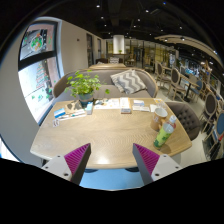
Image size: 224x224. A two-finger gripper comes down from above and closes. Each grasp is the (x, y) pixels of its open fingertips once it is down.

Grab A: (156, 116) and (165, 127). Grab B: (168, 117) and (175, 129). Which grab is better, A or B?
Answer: B

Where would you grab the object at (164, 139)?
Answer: [[166, 117], [175, 129]]

